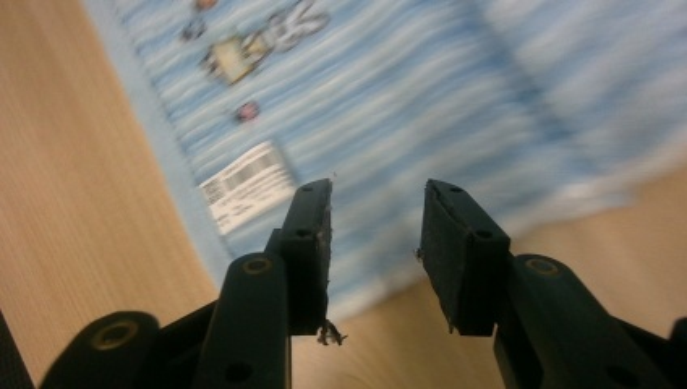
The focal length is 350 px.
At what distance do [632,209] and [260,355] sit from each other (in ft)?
0.546

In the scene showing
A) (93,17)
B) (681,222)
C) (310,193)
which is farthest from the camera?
(93,17)

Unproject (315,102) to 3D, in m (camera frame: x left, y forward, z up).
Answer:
(0.013, 0.162, 0.042)

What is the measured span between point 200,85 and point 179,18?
0.118 ft

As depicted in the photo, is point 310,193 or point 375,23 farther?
point 375,23

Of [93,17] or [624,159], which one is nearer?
[624,159]

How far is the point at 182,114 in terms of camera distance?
0.545 ft

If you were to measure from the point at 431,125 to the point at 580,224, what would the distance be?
2.97 inches

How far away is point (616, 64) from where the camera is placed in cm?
15.2

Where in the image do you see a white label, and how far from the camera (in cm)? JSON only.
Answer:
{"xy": [243, 190], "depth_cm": 16.1}

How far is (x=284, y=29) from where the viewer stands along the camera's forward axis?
166 mm

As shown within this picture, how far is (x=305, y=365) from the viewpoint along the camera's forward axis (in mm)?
152

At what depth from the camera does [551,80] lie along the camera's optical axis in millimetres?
154

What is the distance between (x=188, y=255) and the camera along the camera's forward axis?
0.160 metres

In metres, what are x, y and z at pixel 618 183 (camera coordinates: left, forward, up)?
(-0.117, 0.148, 0.004)

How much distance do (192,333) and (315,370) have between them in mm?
104

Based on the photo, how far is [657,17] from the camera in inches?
6.02

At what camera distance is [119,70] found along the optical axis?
0.171 m
